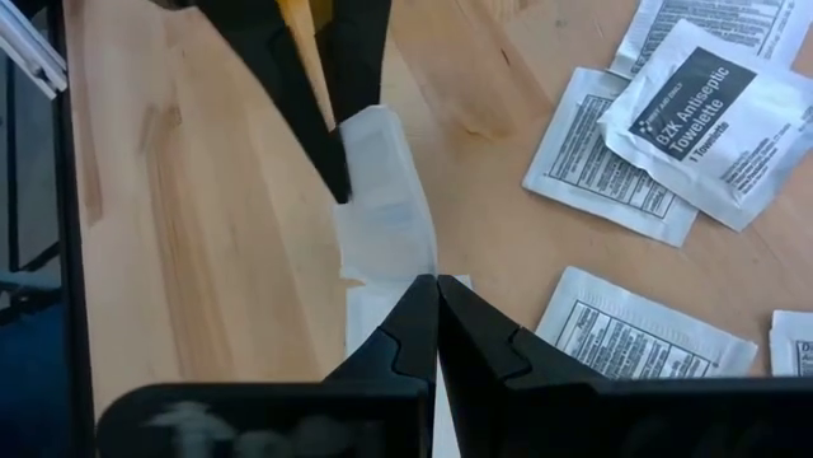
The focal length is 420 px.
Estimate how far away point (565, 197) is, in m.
0.150
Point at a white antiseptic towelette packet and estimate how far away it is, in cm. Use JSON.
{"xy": [706, 120], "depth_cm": 13.3}
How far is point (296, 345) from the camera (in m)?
0.180
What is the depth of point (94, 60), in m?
0.305
